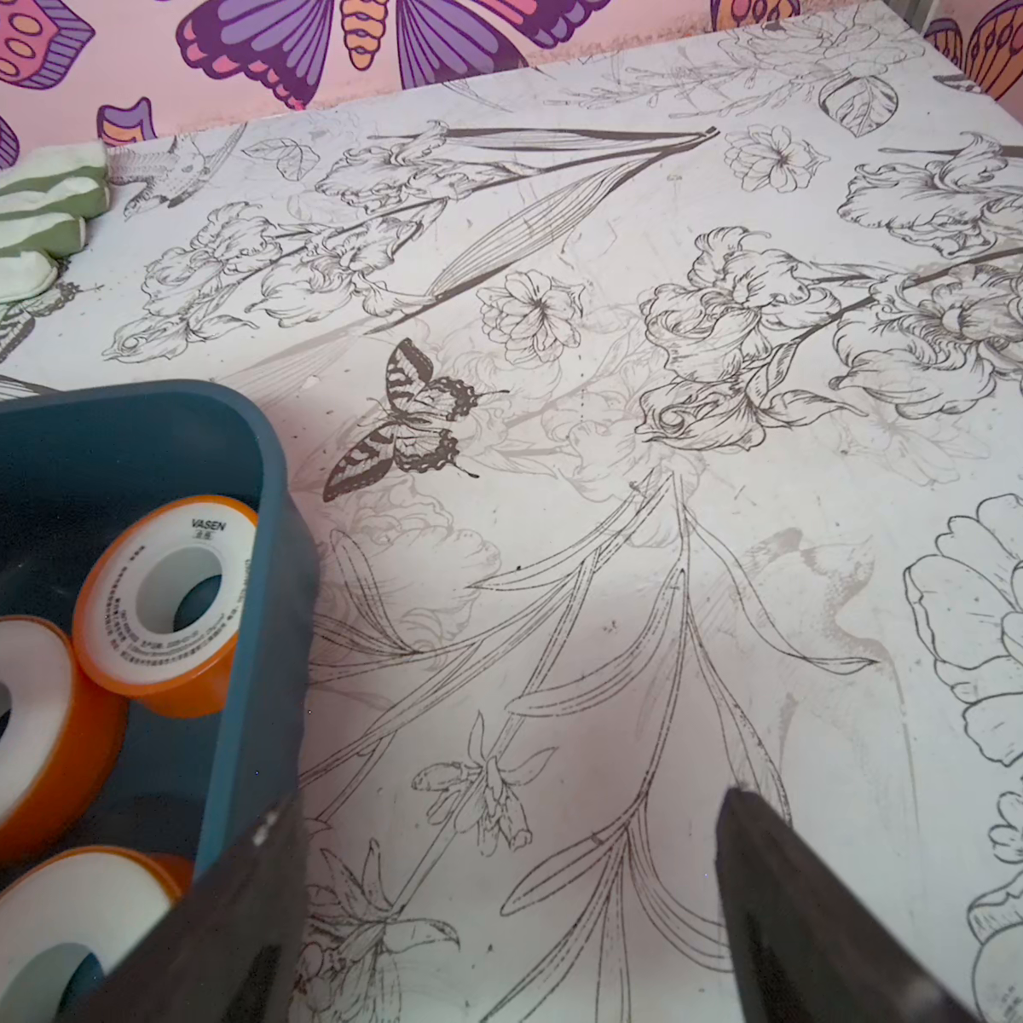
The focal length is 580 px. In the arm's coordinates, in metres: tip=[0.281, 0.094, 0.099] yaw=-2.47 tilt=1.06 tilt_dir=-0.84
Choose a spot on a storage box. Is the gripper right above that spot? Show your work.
Storage box: at (257, 566)
Going straight down, the gripper lands at: (548, 871)
Error right in the picture: about -0.074 m
Error up in the picture: about 0.063 m
Picture right, in the arm's axes = (cos(yaw), sin(yaw)) = (cos(-2.47), sin(-2.47)) = (-0.783, -0.622)
Picture up, in the arm's axes = (-sin(yaw), cos(yaw)) = (0.622, -0.783)
Move = error right * picture right + error up * picture up = -0.074 * (-0.783, -0.622) + 0.063 * (0.622, -0.783) = (0.097, -0.003) m
Target = tip + move = (0.281, 0.094) + (0.097, -0.003) = (0.378, 0.091) m
Length of the move = sqrt(0.097^2 + (-0.003)^2) = 0.097 m
Lined up (within 0.02 m)? 0.097 >= 0.02, so no
